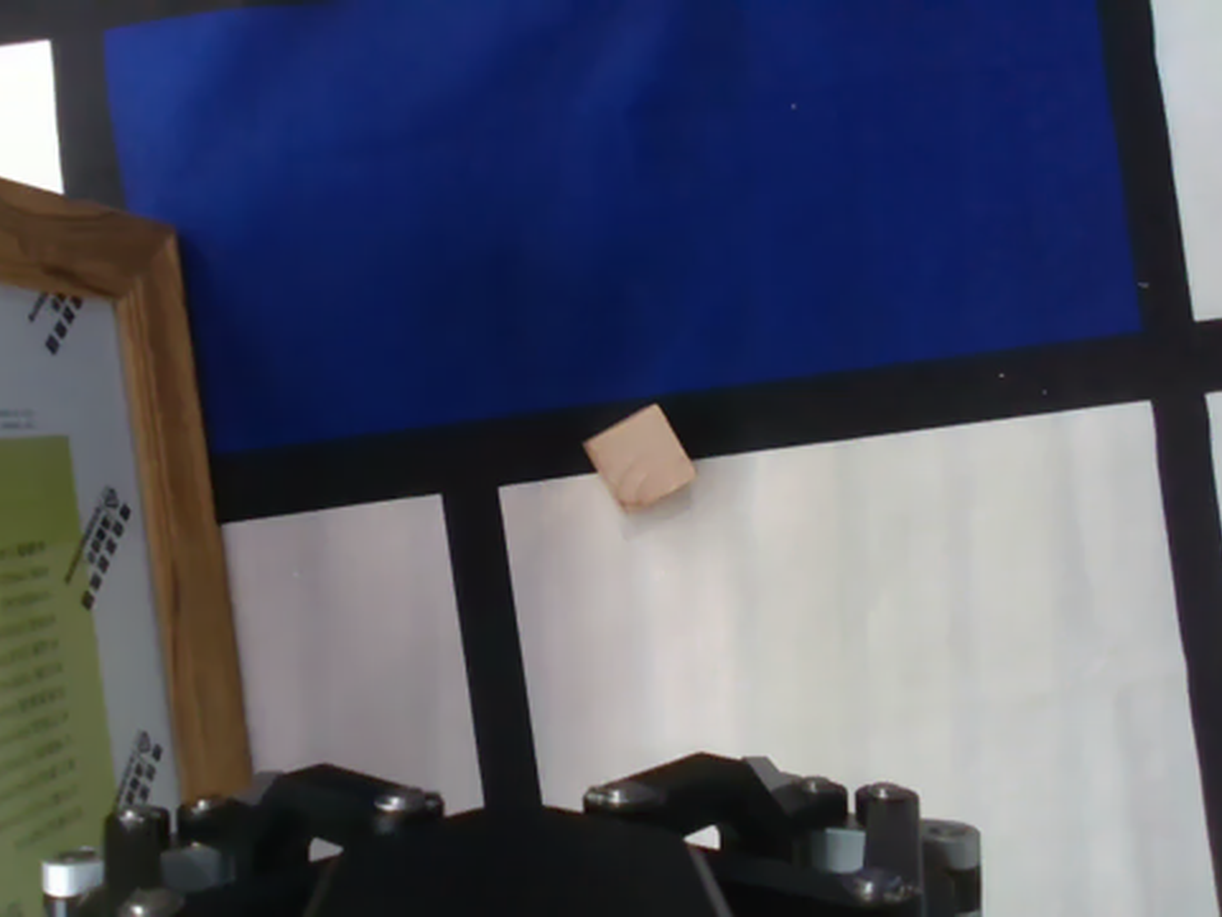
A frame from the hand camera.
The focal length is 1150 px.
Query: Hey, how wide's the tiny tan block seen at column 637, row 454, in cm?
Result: approximately 2.9 cm
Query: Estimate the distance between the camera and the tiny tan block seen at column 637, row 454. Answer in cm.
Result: approximately 40.3 cm
